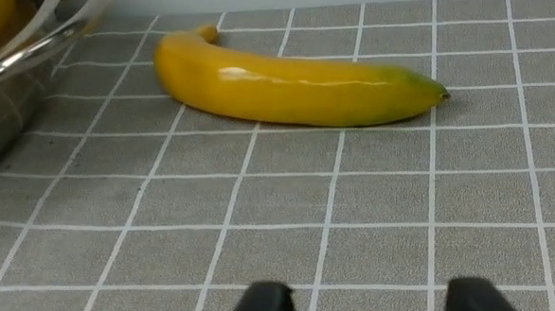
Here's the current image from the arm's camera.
depth of pixel column 540, row 147
[inches] A rough figure will do. Reply in plain English.
Answer:
The distance between the lens and pixel column 540, row 147 is 17 inches.
Report the depth value at pixel column 253, row 126. [inches] A rough figure will do. Reply in plain English.
Answer:
Pixel column 253, row 126 lies at roughly 19 inches from the camera.
Is the gap between the camera and pixel column 368, row 58 smaller than 10 inches? (yes/no)
Answer:
No.
